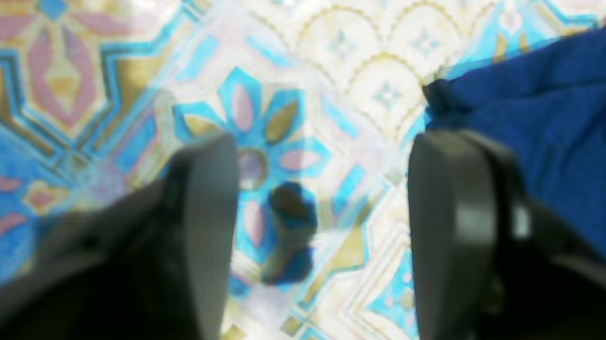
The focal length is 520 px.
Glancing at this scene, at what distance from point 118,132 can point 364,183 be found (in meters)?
0.098

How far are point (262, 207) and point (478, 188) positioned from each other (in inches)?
5.17

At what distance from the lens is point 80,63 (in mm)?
193

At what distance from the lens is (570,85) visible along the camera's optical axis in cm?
23.3

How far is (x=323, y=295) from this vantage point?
0.702 feet

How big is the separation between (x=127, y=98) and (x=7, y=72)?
0.039 m

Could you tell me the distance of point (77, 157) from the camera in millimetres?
193

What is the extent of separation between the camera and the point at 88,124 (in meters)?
0.194

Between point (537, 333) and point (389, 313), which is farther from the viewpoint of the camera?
point (389, 313)

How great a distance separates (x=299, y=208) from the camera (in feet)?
0.692

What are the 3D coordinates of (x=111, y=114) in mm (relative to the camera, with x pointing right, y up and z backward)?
(-69, 20, -195)

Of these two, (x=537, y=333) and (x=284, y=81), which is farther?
(x=284, y=81)

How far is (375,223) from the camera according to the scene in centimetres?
21.8

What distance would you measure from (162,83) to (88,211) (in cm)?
5.4

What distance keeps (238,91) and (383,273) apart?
97 millimetres

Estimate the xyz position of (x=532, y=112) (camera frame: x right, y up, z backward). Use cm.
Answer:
(10.3, 2.6, -22.6)

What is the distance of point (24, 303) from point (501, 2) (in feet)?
0.732

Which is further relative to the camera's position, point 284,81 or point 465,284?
point 284,81

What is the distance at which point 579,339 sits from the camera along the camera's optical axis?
0.069m

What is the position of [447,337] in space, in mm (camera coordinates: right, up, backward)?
(27, -31, -93)

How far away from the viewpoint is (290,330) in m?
0.212
